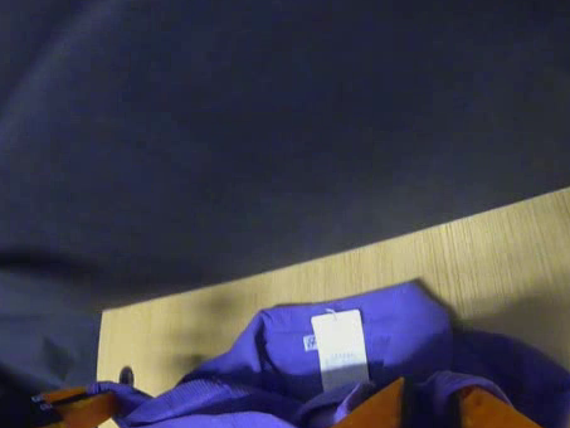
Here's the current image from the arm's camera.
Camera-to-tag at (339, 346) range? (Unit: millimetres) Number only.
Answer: 344
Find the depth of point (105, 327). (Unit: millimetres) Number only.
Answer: 680
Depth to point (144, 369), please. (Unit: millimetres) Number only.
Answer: 545
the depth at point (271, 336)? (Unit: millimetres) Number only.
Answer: 399
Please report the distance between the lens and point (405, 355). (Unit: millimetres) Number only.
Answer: 298
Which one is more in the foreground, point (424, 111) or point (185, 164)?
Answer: point (424, 111)
